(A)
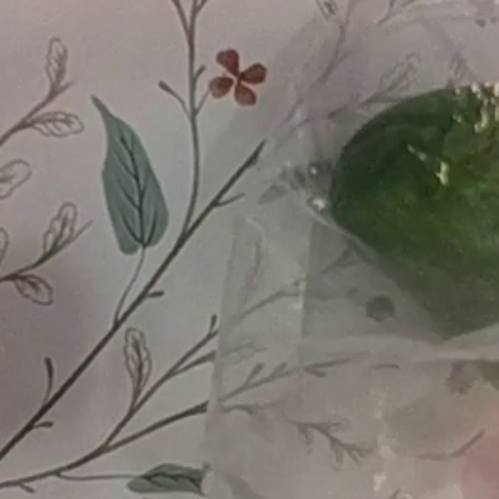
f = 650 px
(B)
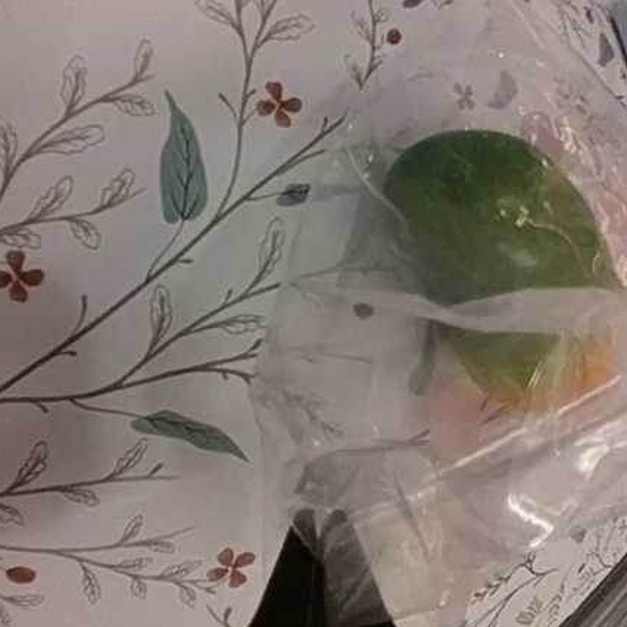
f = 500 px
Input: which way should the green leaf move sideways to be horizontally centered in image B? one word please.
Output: right
